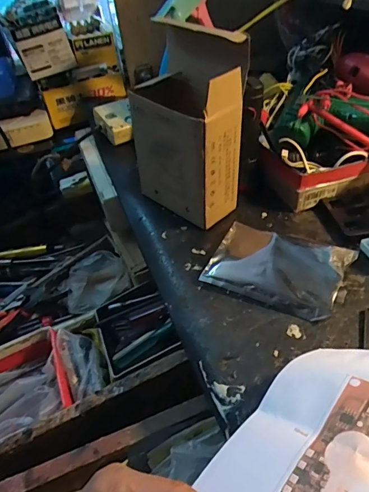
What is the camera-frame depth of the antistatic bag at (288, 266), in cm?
37.9
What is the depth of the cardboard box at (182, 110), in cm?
41.6
